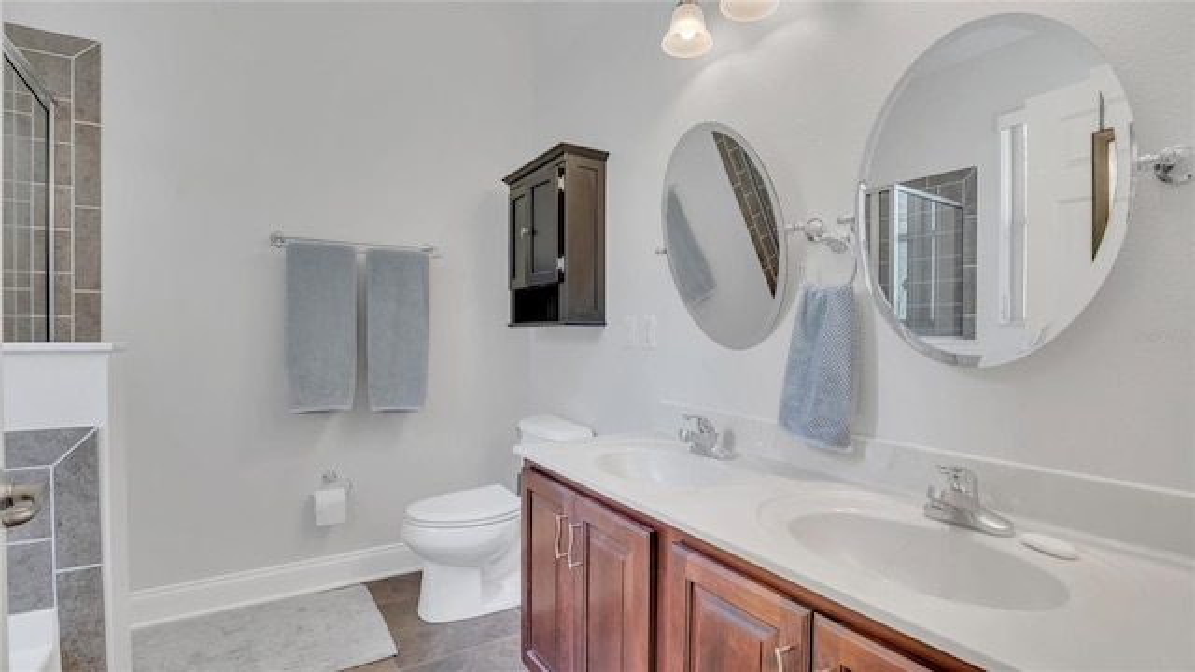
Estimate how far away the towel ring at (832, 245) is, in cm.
147.3
